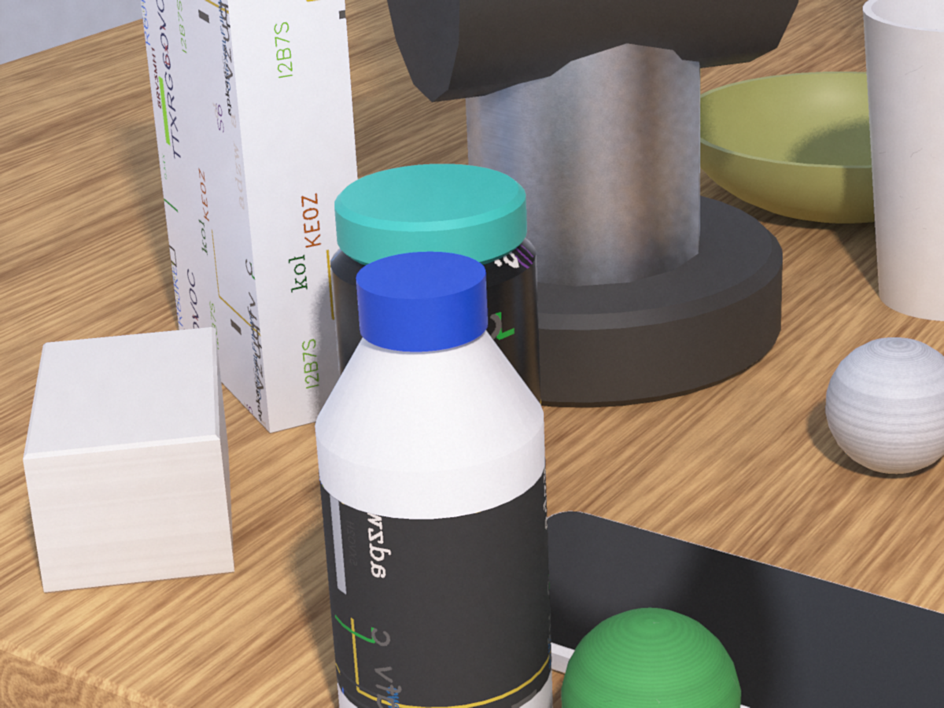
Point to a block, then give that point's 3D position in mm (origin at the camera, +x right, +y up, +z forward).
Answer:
[130,461], at (-97, -31, 532)

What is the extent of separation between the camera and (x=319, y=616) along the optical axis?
1.731 ft

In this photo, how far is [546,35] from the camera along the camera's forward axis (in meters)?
0.605

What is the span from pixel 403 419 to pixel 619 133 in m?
0.237

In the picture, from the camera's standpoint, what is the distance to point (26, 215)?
85.8 cm

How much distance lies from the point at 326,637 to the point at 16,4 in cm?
282.6

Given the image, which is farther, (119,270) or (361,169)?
(361,169)

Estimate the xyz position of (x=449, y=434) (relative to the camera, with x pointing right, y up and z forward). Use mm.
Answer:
(-5, -18, 423)

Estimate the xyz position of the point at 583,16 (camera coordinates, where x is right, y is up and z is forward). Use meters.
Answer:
(0.036, 0.109, 0.604)

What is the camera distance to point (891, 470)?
58.0 cm

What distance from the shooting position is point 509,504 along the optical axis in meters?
0.433

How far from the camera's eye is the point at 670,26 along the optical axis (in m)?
0.618

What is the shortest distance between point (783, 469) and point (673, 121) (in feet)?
0.423

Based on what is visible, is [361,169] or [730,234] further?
[361,169]

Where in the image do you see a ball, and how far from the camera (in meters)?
[889,405], 0.566 meters

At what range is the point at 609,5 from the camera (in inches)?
23.79

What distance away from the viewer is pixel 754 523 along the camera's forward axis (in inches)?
22.25

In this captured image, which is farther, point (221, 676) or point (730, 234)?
point (730, 234)

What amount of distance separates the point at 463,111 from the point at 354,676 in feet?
1.852
